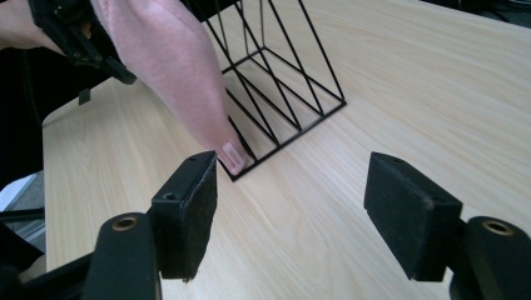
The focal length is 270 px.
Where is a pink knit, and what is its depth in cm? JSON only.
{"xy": [157, 34], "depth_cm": 20.9}
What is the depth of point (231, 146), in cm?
27.8
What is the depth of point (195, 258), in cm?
7.7
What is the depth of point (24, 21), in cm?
31.6
